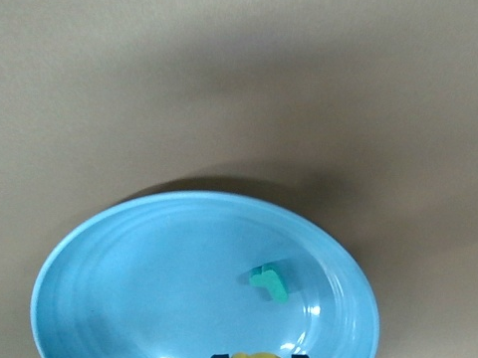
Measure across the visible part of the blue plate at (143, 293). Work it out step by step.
Real size ≈ 18.2 cm
Edge pixels: (32, 320), (367, 282)
Apparent size = sqrt((367 - 32)^2 + (320 - 282)^2) = 337 px
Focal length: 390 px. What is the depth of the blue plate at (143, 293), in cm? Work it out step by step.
Distance = focal length * real size / apparent size = 390 * 18.2 / 337 = 21.1 cm
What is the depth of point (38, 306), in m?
0.203
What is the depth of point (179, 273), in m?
0.224
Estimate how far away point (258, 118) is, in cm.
18.9
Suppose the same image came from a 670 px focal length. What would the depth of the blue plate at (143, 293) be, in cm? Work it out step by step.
Distance = focal length * real size / apparent size = 670 * 18.2 / 337 = 36.2 cm
